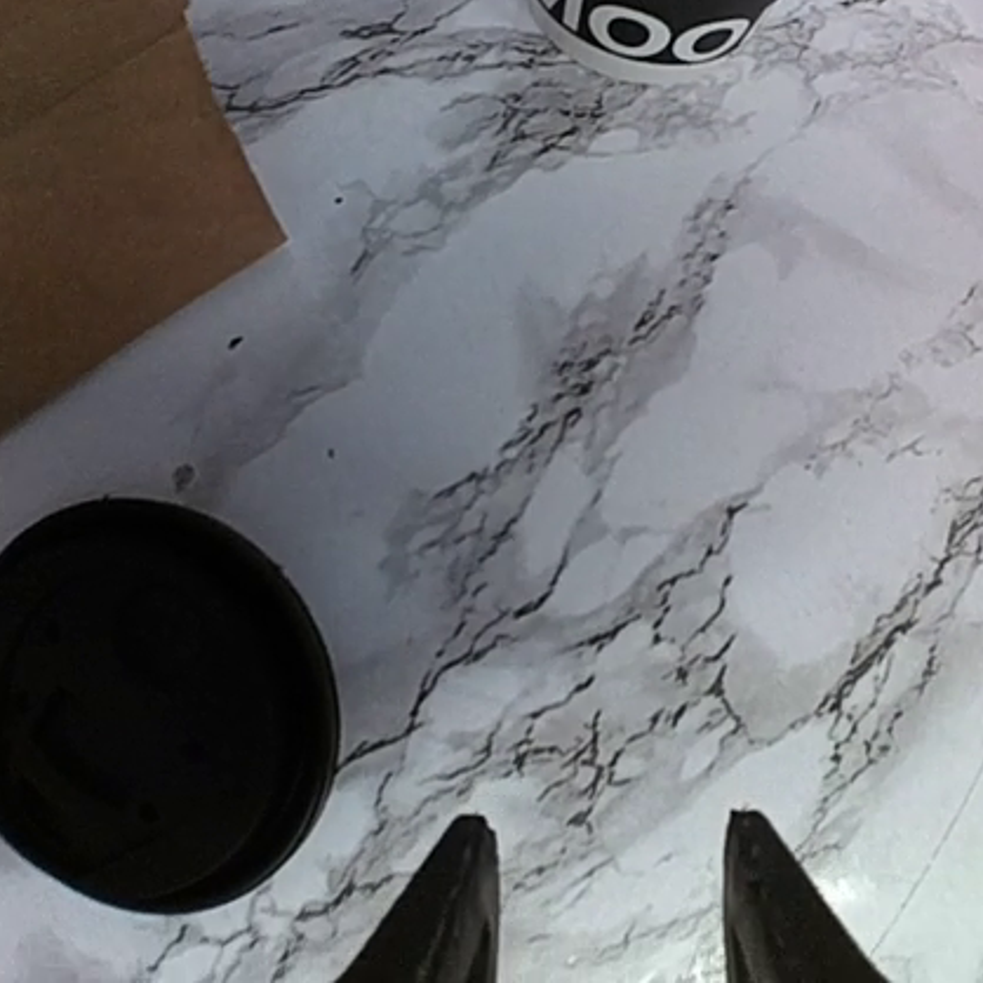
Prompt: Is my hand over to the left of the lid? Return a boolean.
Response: False

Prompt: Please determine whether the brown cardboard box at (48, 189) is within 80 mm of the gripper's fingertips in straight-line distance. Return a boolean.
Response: False

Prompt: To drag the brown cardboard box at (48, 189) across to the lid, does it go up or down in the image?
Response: Down

